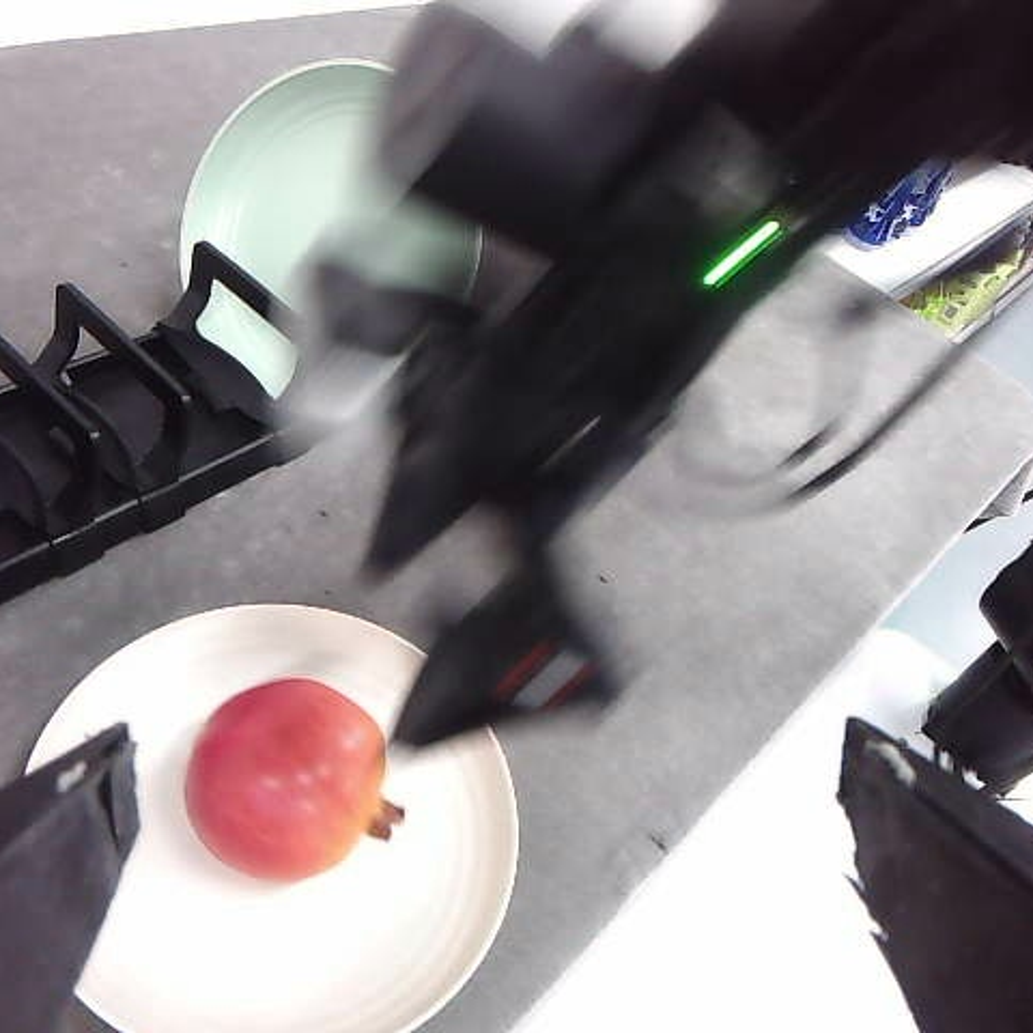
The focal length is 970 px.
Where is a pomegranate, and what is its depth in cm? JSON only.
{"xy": [287, 758], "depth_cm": 38.3}
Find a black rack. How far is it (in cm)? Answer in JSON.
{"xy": [91, 450], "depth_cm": 45.6}
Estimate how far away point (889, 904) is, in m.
0.110
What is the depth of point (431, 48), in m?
0.250
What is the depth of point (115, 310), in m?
0.623
